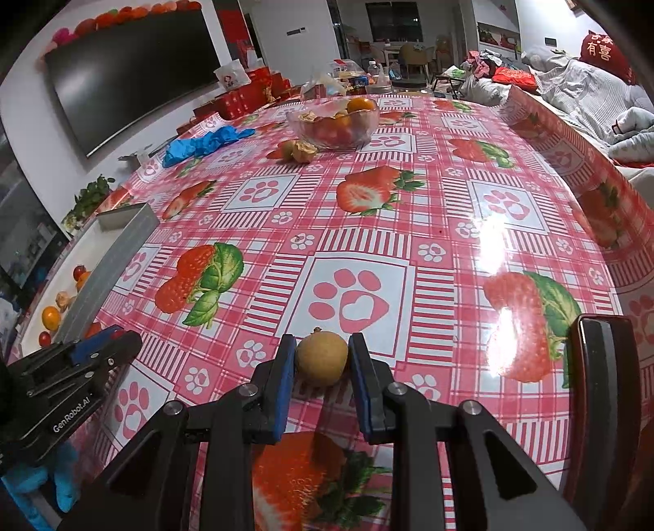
the small brown kiwi-like fruit seen at [321, 358] width estimate (millimeters) ... 23
deeper object, the small brown kiwi-like fruit seen at [321, 358] vs the red fruit seen at [171, 297] ... red fruit
Euclidean distance the red fruit seen at [171, 297] to the small brown kiwi-like fruit seen at [321, 358] (millimeters) ... 152
